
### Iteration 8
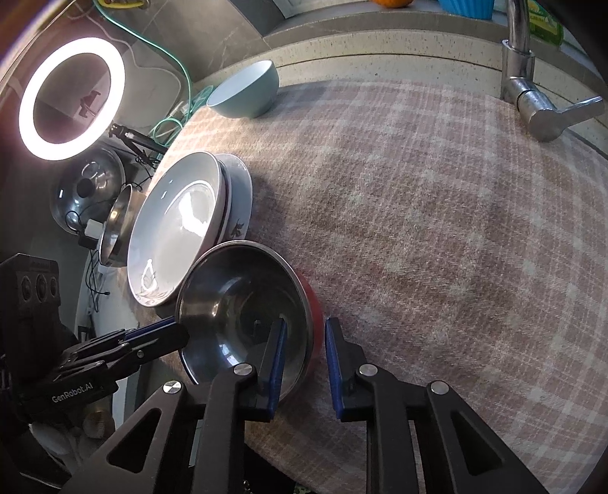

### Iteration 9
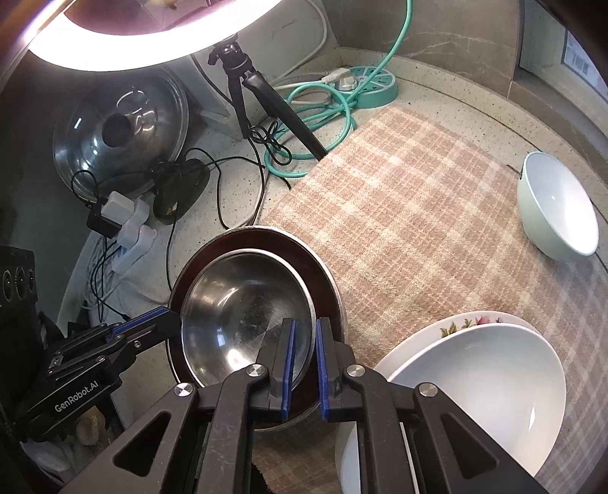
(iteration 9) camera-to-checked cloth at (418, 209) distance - 20.2 cm
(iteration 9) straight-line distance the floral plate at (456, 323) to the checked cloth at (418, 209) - 11.3 cm
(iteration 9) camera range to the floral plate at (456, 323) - 14.2 cm
